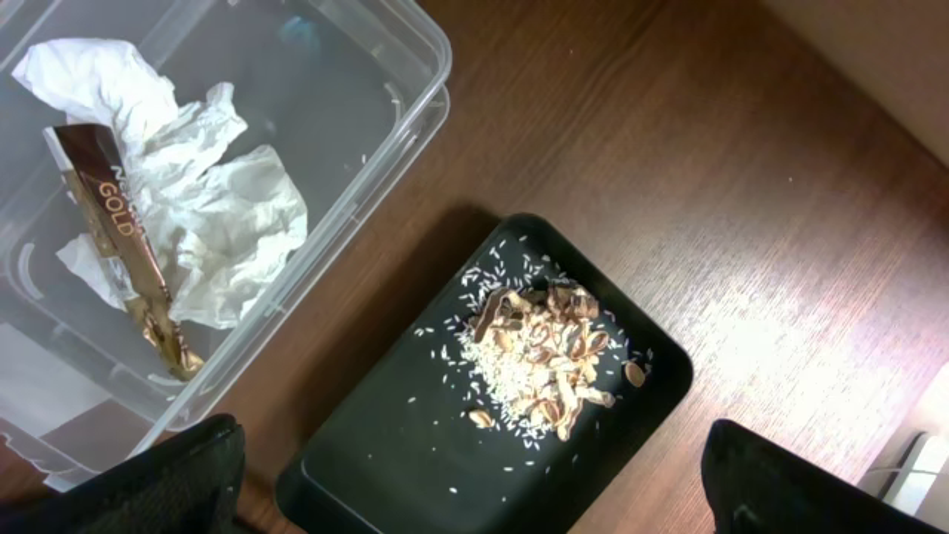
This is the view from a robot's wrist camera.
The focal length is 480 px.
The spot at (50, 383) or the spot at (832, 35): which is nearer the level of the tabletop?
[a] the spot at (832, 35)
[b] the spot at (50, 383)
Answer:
[a] the spot at (832, 35)
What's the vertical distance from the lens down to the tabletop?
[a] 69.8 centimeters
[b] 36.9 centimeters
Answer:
[b] 36.9 centimeters
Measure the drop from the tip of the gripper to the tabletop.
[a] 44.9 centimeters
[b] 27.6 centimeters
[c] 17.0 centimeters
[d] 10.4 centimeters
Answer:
[b] 27.6 centimeters
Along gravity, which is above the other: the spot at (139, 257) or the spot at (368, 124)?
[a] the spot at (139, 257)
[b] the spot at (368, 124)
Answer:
[a] the spot at (139, 257)
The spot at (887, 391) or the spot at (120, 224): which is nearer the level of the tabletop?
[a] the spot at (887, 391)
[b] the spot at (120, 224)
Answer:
[a] the spot at (887, 391)
